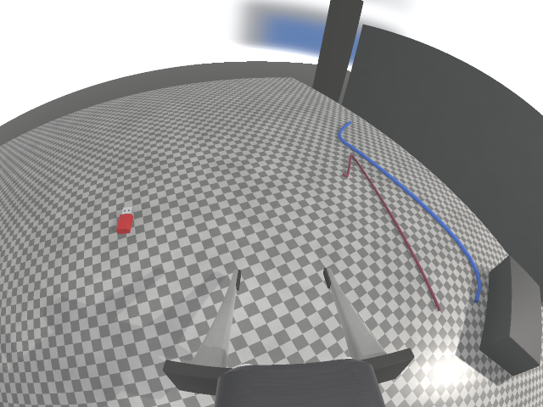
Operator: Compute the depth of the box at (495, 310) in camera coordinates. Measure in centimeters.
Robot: 15.2 cm
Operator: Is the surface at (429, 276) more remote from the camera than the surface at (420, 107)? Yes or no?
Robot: no
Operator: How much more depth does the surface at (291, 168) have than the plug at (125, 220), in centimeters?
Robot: 10.8 cm
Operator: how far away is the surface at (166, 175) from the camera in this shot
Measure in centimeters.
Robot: 27.0 cm
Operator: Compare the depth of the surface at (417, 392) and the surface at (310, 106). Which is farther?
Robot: the surface at (310, 106)
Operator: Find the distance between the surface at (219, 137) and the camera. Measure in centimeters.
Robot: 34.7 cm
